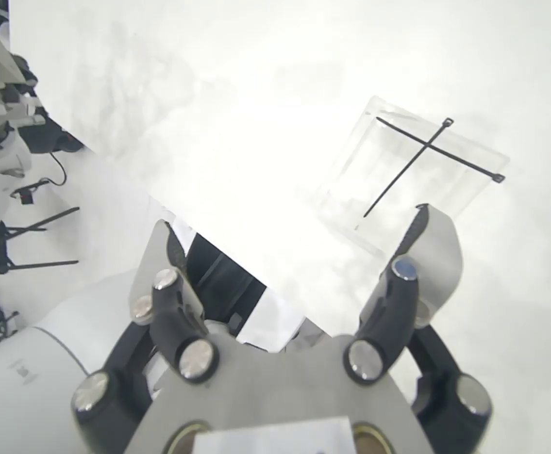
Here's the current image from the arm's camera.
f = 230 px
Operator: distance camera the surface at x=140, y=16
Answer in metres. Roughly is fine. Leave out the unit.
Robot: 0.26
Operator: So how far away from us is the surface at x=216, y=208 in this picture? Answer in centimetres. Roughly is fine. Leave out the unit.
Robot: 28
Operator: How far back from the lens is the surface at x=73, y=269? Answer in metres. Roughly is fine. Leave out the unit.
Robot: 2.37
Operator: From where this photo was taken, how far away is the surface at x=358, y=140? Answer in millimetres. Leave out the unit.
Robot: 185
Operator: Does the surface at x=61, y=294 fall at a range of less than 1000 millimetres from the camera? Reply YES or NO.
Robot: NO.
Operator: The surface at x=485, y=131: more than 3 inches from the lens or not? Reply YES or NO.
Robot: YES.
